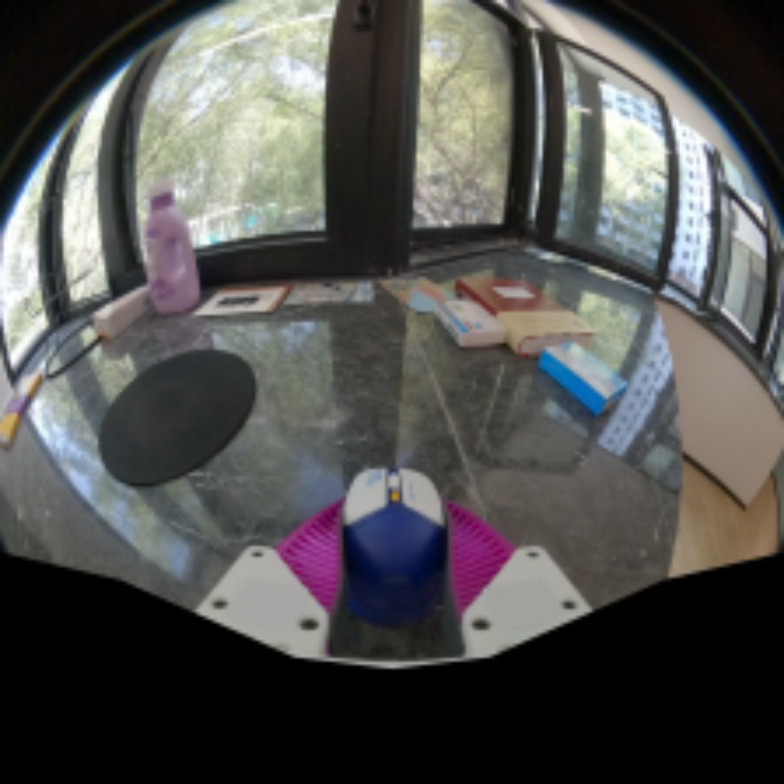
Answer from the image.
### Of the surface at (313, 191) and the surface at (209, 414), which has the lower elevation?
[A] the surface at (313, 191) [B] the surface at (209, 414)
B

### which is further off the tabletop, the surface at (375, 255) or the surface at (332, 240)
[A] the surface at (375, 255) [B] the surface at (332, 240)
B

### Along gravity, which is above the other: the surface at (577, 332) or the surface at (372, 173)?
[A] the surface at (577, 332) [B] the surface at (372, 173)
B

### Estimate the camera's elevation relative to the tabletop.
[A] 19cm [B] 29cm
A

